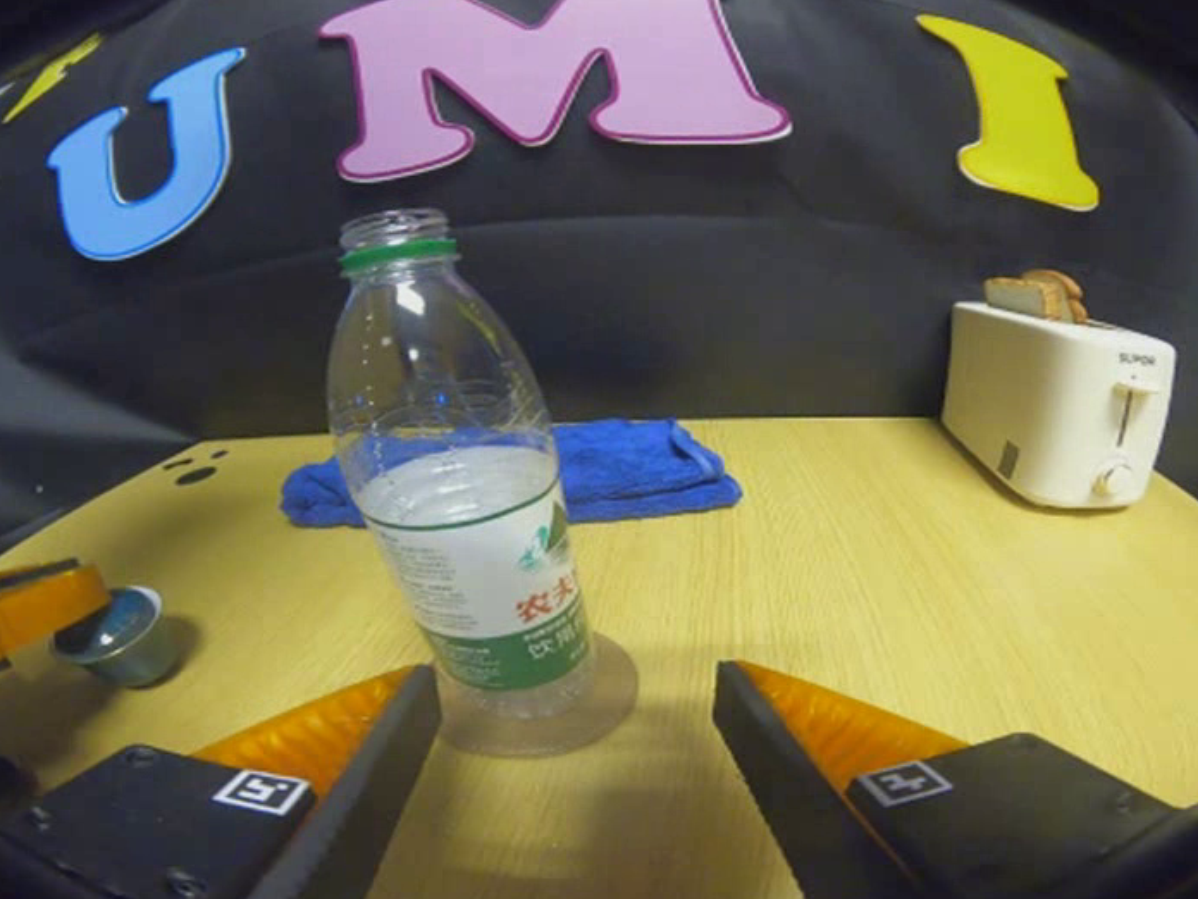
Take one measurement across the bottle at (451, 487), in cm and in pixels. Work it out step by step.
True size ≈ 6.2 cm
Opposite edges: (365, 520), (555, 449)
Size in the image = sqrt((555 - 365)^2 + (520 - 449)^2) = 203 px
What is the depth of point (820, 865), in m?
0.070
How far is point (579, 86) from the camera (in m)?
0.352
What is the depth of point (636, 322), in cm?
48.6
